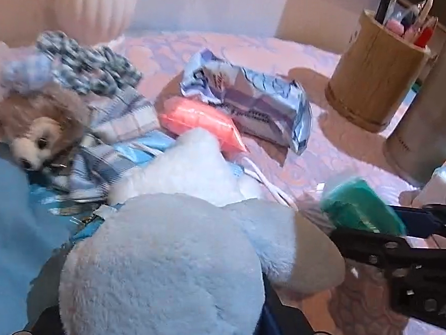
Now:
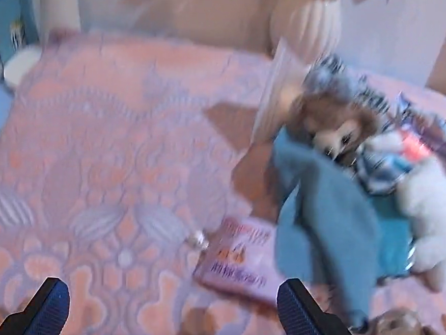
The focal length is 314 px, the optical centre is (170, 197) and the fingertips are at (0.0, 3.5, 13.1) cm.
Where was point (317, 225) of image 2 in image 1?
out of view
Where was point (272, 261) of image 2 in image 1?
out of view
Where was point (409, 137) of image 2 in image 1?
[182, 108]
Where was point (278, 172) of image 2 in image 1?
out of view
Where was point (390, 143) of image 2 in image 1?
[133, 124]
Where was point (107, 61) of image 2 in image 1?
out of view
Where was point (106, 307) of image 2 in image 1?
out of view
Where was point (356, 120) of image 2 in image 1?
[47, 115]
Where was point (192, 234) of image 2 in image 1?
out of view
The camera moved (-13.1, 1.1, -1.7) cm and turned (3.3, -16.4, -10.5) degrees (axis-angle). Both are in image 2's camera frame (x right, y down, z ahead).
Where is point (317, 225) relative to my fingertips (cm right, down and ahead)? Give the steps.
Same point in image 1: out of view, so can't triangulate
Depth ≈ 14.6 cm
Right of the camera ≈ 7.5 cm
Down from the camera ≈ 1.4 cm
From the fingertips = (right, down, depth) - fingertips = (7.5, 1.4, 14.6) - (0.0, 3.5, 13.1) = (7.5, -2.1, 1.5) cm
Between the fingers? no
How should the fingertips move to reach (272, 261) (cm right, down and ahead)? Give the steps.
Same point in image 1: out of view, so can't triangulate
Depth ≈ 15.0 cm
Right of the camera ≈ 5.2 cm
Down from the camera ≈ 3.2 cm
From the fingertips = (right, down, depth) - fingertips = (5.2, 3.2, 15.0) - (0.0, 3.5, 13.1) = (5.2, -0.3, 1.9) cm
Between the fingers? no
